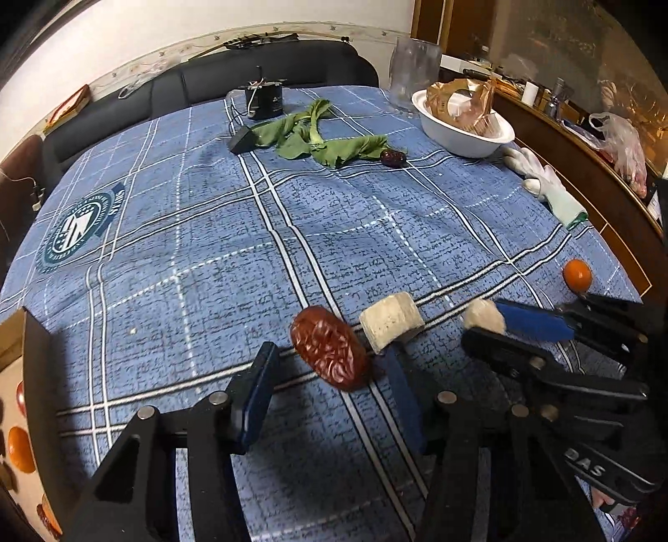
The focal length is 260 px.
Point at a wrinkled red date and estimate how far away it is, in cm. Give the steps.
Position in the image: (325, 341)
Edges: (312, 368), (351, 329)
Apparent size = √((351 − 312)² + (368 − 329)²) = 55 px
Actual size ≈ 2.5 cm
Distance = focal length × actual size / apparent size = 260 × 2.5 / 55 = 11.8 cm
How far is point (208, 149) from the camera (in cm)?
25.4
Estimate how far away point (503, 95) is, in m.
0.486
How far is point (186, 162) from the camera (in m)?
0.239
